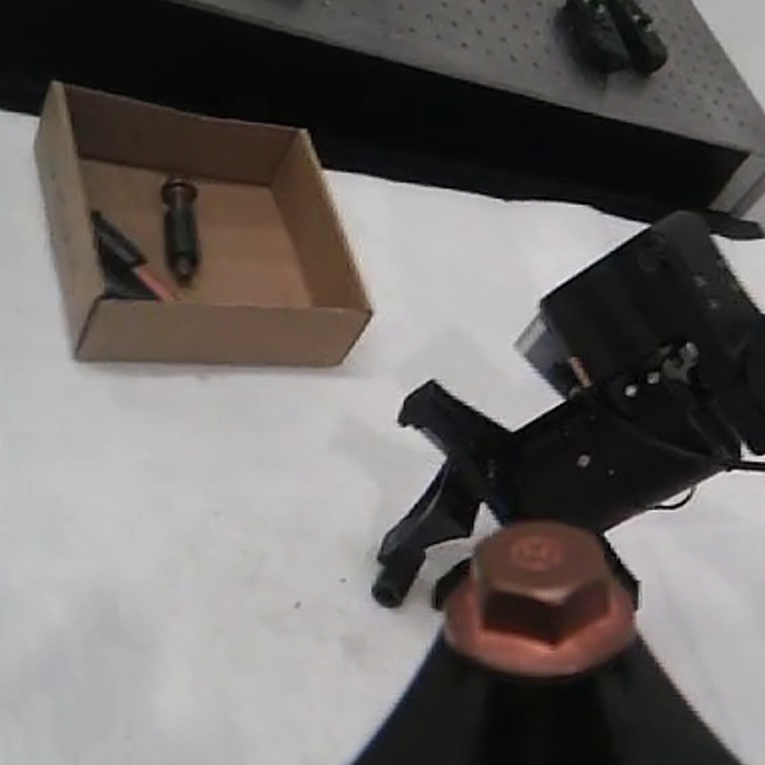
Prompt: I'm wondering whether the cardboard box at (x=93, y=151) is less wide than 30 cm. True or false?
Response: True

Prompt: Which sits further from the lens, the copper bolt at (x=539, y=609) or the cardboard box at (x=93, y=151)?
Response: That would be the cardboard box.

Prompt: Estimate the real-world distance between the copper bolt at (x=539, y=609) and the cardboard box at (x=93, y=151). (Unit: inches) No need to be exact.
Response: That's roughly 22 in.

